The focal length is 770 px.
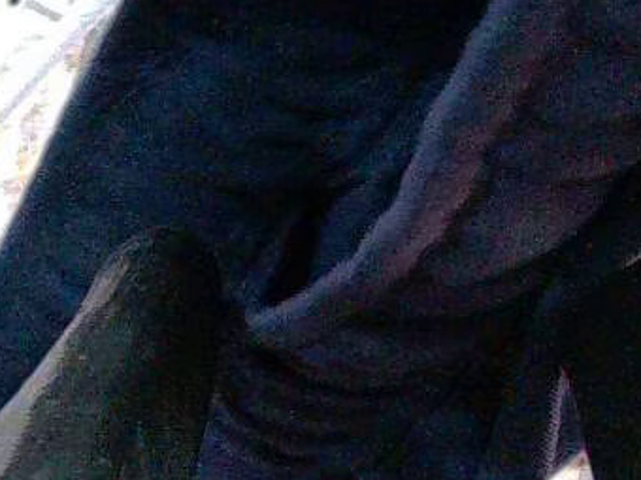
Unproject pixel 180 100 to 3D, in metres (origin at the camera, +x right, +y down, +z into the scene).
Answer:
(-0.017, -0.017, 0.092)

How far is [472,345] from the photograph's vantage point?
9.6cm

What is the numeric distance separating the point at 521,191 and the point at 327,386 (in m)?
0.040

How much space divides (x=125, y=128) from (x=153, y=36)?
0.043ft

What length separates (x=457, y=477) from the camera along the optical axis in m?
0.112

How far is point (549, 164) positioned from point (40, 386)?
0.053 m

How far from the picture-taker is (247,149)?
95mm

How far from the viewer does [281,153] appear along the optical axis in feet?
0.313

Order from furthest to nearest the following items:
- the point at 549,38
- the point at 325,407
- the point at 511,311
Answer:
the point at 325,407
the point at 511,311
the point at 549,38

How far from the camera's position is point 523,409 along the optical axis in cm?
10.1

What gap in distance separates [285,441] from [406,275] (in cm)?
4.2

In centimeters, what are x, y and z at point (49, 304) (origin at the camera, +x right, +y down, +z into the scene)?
(-4.0, 1.0, 11.4)

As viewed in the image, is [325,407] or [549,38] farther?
[325,407]

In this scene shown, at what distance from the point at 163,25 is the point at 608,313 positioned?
2.39 inches

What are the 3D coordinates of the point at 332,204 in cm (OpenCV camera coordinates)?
(0.1, -0.4, 9.6)

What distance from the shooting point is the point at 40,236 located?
112 millimetres

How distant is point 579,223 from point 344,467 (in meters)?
0.056

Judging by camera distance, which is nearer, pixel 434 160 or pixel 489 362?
pixel 434 160

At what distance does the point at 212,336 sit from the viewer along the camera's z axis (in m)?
0.092

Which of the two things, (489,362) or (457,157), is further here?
(489,362)

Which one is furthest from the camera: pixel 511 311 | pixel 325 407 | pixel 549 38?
pixel 325 407

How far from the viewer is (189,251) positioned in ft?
0.307

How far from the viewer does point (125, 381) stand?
0.214 feet
